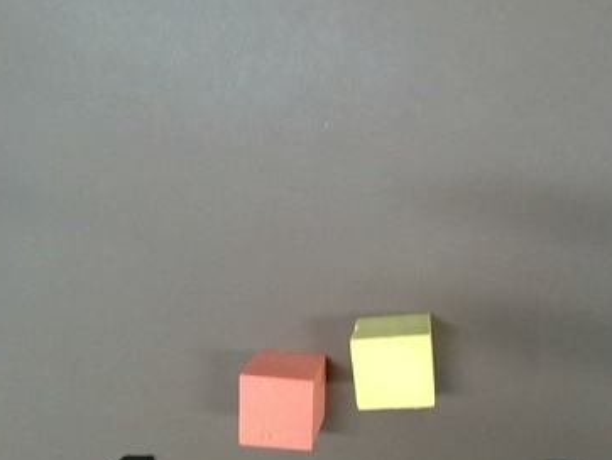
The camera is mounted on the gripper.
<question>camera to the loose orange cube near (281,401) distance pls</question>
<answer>About 0.523m.</answer>
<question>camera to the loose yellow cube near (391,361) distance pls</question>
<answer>About 0.503m.</answer>
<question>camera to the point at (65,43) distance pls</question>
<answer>About 0.570m.</answer>
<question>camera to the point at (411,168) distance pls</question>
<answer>About 0.534m.</answer>
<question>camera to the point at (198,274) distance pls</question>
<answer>About 0.583m.</answer>
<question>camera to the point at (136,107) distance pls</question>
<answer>About 0.568m.</answer>
